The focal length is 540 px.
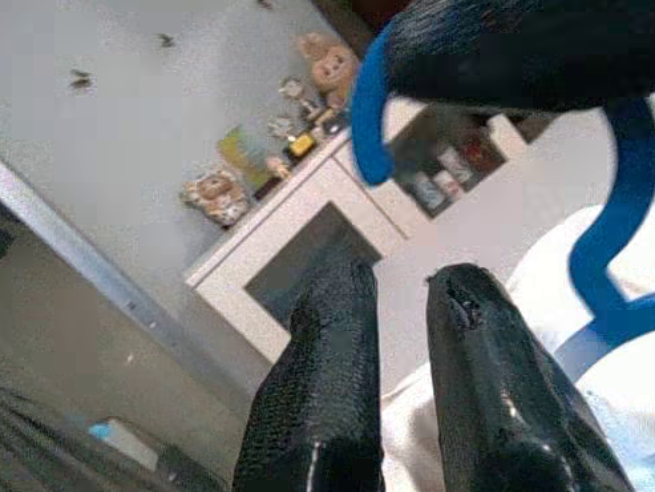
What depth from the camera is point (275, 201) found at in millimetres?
1039

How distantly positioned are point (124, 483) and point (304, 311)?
1269 mm

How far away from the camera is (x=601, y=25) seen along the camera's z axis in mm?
78

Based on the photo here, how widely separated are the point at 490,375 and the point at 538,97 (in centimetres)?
5.0

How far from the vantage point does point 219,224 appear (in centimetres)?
134.5

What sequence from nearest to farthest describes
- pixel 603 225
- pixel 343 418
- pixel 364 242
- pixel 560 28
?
pixel 343 418
pixel 560 28
pixel 603 225
pixel 364 242

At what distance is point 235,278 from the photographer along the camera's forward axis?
1013mm

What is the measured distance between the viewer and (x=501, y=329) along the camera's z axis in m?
0.069

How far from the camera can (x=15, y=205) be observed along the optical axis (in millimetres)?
1290

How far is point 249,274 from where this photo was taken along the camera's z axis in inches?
40.10

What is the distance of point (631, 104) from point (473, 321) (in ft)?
0.177

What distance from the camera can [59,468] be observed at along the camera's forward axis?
1.134m

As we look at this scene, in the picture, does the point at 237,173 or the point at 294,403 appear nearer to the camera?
the point at 294,403

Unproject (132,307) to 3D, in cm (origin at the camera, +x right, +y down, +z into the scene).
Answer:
(-48.3, 15.3, 135.5)

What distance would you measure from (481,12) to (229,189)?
4.165 feet

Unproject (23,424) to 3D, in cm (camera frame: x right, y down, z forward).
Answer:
(-62.1, 36.6, 112.6)

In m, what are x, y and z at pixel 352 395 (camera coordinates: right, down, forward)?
(0.003, 0.018, 0.063)

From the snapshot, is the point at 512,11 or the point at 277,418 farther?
the point at 512,11

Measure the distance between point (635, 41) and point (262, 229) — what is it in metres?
0.967

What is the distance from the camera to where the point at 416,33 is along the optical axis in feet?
0.298

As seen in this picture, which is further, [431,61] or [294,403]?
[431,61]

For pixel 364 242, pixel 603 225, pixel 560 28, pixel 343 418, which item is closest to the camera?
pixel 343 418
